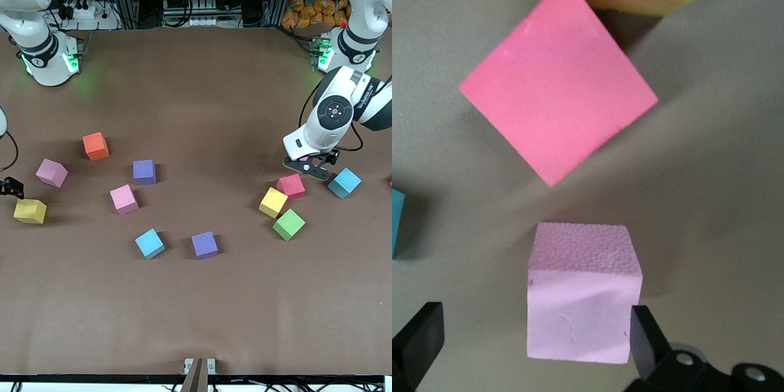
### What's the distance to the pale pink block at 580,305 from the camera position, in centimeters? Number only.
17.2

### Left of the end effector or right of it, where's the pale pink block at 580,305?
right

